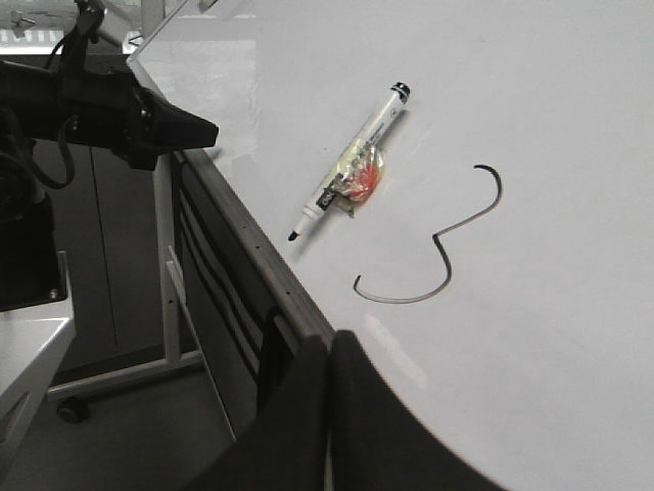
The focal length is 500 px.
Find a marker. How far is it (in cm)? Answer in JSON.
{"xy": [380, 120], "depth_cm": 35.4}
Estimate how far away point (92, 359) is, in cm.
125.4
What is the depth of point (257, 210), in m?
0.42
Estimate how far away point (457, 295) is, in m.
0.28
